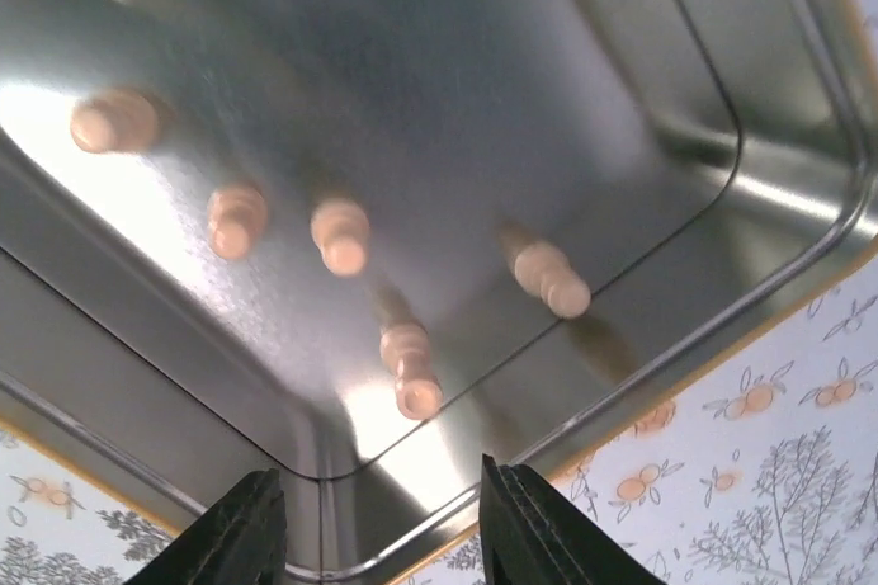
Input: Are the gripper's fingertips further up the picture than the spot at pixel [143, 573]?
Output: yes
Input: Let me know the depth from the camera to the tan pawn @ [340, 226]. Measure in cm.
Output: 14.3 centimeters
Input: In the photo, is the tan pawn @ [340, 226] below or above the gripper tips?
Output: above
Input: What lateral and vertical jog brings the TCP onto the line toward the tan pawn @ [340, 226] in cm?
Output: 1.5 centimeters left, then 2.9 centimeters up
